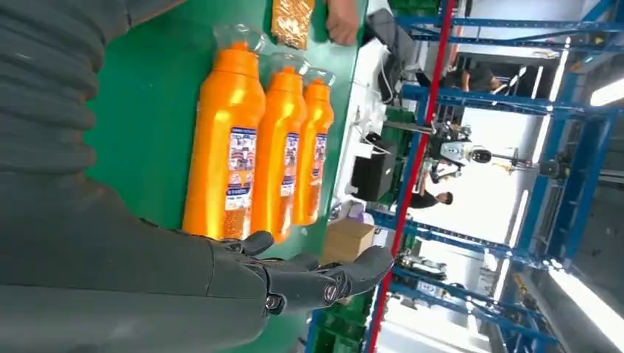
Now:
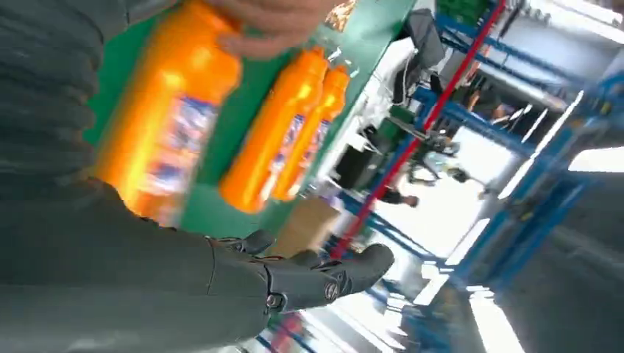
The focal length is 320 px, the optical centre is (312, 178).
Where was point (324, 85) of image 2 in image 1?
[306, 100]
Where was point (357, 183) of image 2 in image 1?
[379, 193]
